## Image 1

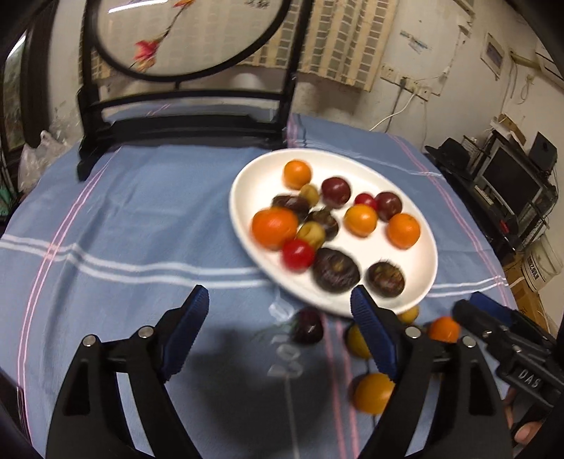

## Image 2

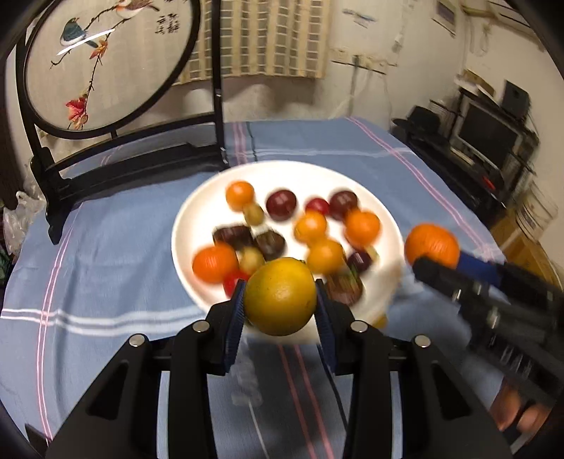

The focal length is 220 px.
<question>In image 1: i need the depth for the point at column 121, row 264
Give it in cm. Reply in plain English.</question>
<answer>The camera sees the point at column 121, row 264 at a depth of 16.7 centimetres.</answer>
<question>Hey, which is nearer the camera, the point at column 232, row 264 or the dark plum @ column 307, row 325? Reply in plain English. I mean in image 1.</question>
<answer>Looking at the point at column 232, row 264 and the dark plum @ column 307, row 325, what sits nearer the lens is the dark plum @ column 307, row 325.</answer>
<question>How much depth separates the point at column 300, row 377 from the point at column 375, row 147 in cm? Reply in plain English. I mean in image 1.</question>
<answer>Taking the point at column 300, row 377 as the reference, the point at column 375, row 147 is farther away by 33.6 centimetres.</answer>
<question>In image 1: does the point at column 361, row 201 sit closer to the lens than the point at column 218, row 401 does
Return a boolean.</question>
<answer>False</answer>
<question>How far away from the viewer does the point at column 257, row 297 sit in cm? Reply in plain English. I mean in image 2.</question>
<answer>The estimated depth of the point at column 257, row 297 from the camera is 9.8 centimetres.</answer>
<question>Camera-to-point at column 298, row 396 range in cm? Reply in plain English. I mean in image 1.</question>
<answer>The image puts the point at column 298, row 396 at a depth of 12.7 centimetres.</answer>
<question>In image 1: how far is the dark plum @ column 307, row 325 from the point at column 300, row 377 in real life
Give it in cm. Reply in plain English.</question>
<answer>The vector from the point at column 300, row 377 to the dark plum @ column 307, row 325 has a length of 4.4 centimetres.</answer>
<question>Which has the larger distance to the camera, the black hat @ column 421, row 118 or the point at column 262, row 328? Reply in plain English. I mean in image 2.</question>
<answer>Of the black hat @ column 421, row 118 and the point at column 262, row 328, the one farther from the camera is the black hat @ column 421, row 118.</answer>
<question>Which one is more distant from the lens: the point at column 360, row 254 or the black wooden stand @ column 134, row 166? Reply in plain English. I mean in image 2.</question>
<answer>Of the two, the point at column 360, row 254 and the black wooden stand @ column 134, row 166, the farther is the black wooden stand @ column 134, row 166.</answer>
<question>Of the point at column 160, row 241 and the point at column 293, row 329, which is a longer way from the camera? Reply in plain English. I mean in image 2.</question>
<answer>Depth comparison of the point at column 160, row 241 and the point at column 293, row 329: the farther is the point at column 160, row 241.</answer>
